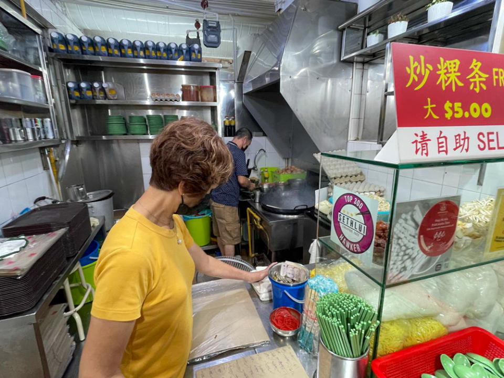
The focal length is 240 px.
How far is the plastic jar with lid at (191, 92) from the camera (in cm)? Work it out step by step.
Edge pixels: (181, 93), (199, 93)
Real span ≈ 22.7 cm
Span in pixels = 199 - 181 = 18 px
Distance = focal length × real span / span in pixels = 240 × 22.7 / 18 = 302.7 cm
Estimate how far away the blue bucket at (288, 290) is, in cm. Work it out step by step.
Edge pixels: (289, 261), (289, 307)
Real span ≈ 17.7 cm
Span in pixels = 307 - 261 = 46 px
Distance = focal length × real span / span in pixels = 240 × 17.7 / 46 = 92.3 cm
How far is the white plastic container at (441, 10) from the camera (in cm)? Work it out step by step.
Edge pixels: (427, 14), (453, 5)
Real span ≈ 16.5 cm
Span in pixels = √((453 - 427)² + (14 - 5)²) = 28 px
Distance = focal length × real span / span in pixels = 240 × 16.5 / 28 = 141.4 cm
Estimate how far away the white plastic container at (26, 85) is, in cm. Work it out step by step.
Edge pixels: (23, 70), (28, 101)
Real span ≈ 23.0 cm
Span in pixels = √((28 - 23)² + (101 - 70)²) = 31 px
Distance = focal length × real span / span in pixels = 240 × 23.0 / 31 = 178.1 cm
